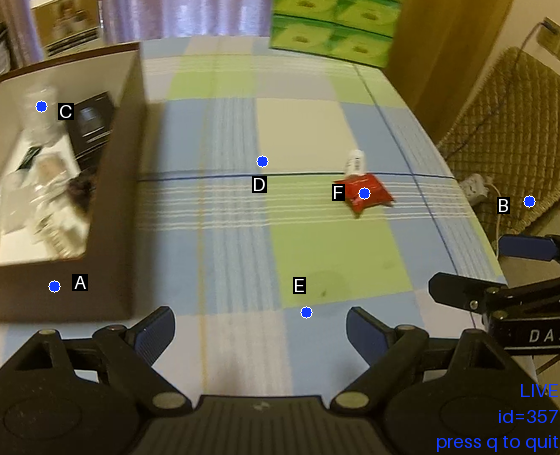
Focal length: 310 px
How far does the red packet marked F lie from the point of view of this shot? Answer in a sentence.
From the viewpoint of this photo, the red packet marked F is 36.1 centimetres away.
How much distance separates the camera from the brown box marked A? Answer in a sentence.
The distance between the lens and the brown box marked A is 17.8 centimetres.
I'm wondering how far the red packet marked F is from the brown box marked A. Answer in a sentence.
Measured in 3D, the distance from the brown box marked A to the red packet marked F is 33.1 centimetres.
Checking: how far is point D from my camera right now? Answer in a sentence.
The estimated depth of point D from the camera is 39.9 centimetres.
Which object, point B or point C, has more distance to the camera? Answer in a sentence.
From the camera's viewpoint, the farther of point B and point C is point B.
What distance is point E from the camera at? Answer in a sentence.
In camera coordinates, point E has a depth of 29.0 centimetres.
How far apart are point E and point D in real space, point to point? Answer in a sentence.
The distance of point E from point D is about 20.5 centimetres.
